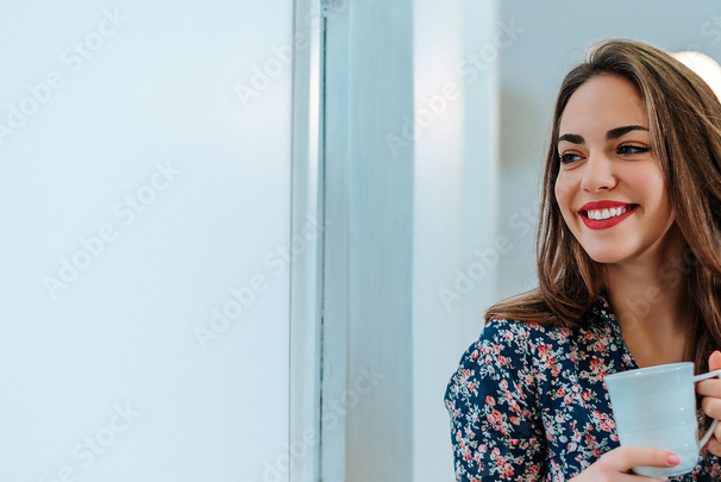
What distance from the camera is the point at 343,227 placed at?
1459 mm

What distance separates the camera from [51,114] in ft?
1.48

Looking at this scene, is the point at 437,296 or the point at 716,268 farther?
the point at 437,296

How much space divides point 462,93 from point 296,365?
4.60 ft

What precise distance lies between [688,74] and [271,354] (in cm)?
66

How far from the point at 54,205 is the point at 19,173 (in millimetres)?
29

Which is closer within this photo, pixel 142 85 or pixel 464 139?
pixel 142 85

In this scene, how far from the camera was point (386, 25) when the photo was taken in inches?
57.7

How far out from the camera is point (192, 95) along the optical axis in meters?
0.62

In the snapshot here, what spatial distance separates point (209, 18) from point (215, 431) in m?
0.32

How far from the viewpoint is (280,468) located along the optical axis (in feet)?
2.76

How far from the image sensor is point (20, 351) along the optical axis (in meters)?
0.42

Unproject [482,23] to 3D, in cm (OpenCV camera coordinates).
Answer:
(35, -63, 243)

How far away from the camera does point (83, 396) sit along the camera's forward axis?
47 centimetres

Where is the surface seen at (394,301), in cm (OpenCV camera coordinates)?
(6, 11, 144)

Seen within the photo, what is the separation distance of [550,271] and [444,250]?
77 centimetres

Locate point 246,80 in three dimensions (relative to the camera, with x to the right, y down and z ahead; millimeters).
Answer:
(-101, -142, 744)

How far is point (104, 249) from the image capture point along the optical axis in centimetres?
50

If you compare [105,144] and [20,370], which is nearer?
[20,370]

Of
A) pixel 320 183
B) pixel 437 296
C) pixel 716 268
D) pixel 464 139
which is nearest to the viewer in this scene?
pixel 716 268

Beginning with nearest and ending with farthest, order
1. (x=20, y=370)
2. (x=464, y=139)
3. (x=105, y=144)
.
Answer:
(x=20, y=370)
(x=105, y=144)
(x=464, y=139)

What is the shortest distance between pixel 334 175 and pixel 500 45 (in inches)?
49.7

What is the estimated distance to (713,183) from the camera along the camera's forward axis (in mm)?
1058
